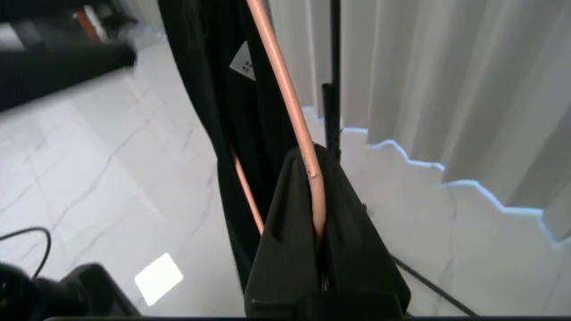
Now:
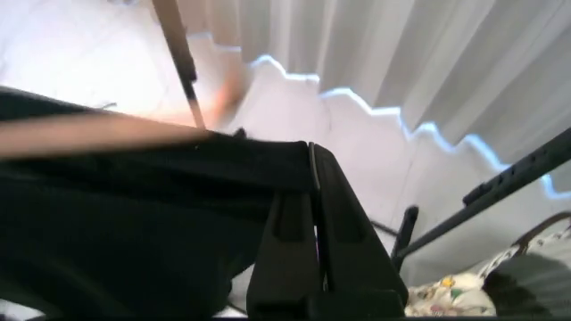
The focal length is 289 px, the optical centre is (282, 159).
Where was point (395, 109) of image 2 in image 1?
[536, 210]
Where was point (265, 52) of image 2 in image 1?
[390, 138]
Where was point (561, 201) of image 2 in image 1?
out of view
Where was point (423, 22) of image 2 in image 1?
out of view
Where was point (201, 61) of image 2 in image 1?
hidden
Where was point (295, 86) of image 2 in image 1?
[418, 171]
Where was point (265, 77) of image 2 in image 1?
[388, 158]
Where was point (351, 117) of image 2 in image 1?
[478, 210]
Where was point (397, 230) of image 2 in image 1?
out of view
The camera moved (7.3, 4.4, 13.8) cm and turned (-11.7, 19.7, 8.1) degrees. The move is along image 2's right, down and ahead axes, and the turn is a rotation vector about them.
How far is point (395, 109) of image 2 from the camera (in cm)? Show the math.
Same point in image 1: (536, 210)
Lens distortion: too large to triangulate
Estimated depth ≈ 119.9 cm
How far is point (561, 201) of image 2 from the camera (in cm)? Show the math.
Same point in image 1: out of view, so can't triangulate
Estimated depth ≈ 106.3 cm
